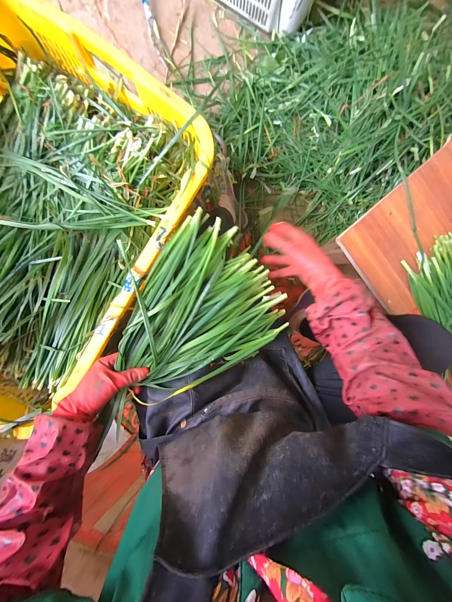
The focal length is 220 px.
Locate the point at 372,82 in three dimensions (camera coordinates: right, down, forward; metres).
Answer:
(0.385, -0.573, 0.585)

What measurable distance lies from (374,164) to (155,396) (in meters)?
0.86

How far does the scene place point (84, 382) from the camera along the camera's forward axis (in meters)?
0.35

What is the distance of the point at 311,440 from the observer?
0.27 m

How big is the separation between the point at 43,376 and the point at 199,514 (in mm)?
431

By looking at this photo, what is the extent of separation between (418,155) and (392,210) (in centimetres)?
29.8

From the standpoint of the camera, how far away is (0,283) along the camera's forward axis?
439 millimetres

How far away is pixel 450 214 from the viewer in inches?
21.29

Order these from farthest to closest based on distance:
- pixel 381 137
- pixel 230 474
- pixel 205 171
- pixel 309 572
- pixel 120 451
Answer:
1. pixel 120 451
2. pixel 381 137
3. pixel 205 171
4. pixel 230 474
5. pixel 309 572

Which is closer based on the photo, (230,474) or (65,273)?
(230,474)

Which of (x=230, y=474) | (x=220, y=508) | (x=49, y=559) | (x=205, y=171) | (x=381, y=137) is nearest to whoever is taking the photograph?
(x=220, y=508)

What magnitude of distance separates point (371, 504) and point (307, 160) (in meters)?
0.80

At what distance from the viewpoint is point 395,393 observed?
0.903 ft

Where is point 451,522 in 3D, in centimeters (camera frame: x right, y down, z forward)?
(17.9, 17.6, 17.7)

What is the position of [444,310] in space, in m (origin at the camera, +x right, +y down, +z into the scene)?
(0.515, 0.022, 0.527)

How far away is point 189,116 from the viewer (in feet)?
1.29

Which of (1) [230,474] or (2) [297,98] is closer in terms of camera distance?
(1) [230,474]

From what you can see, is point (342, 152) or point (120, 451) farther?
point (120, 451)

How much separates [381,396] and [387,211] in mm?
439

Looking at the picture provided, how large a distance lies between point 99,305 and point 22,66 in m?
0.46

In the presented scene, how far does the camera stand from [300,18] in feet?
2.13

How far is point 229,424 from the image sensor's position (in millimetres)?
296

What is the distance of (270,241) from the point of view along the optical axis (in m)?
0.40
